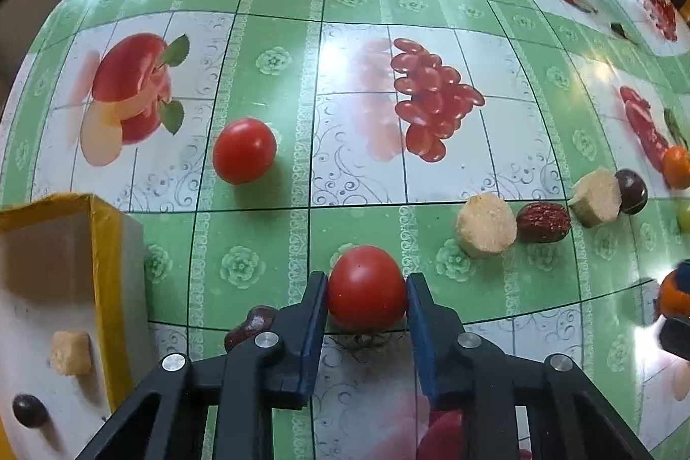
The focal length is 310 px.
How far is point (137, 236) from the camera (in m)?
0.121
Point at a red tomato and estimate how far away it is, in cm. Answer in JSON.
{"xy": [367, 301], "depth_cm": 10.6}
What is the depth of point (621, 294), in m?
0.136
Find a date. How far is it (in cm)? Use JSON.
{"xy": [251, 324], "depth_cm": 10.9}
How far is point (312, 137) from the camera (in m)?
0.158
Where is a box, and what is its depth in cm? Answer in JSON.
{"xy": [101, 232], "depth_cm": 9.1}
